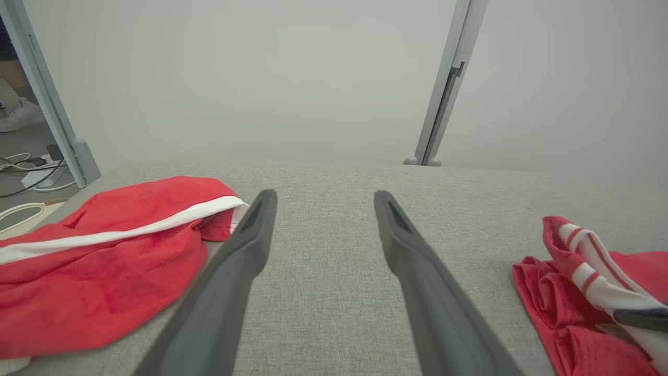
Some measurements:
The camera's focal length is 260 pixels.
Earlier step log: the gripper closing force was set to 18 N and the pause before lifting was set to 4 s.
- Nearer to camera: the garment located at (553,282), or the point at (95,359)?
- The point at (95,359)
- Distance from camera to the point at (368,340): does it exceed 400 mm? Return a boolean.
- False
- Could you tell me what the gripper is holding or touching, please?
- The gripper does not appear to be holding anything, as the space between its fingers is empty.
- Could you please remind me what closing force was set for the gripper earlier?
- The gripper closing force was set to 18 N.
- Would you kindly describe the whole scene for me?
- The view looks across a grey, fabric-like surface towards a pale panel with metal framing. Red cloth with white stripes lies on the left and on the right, and two grey gripper fingers reach in from the bottom. Some cables and part of a shoe can be seen at the far left.
- Estimate how far from the lens the point at (55,60) is. Use millimeters.
- About 577 mm
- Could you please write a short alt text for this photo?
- Two open gripper fingers point over a grey fabric surface with red and white cloth on either side.
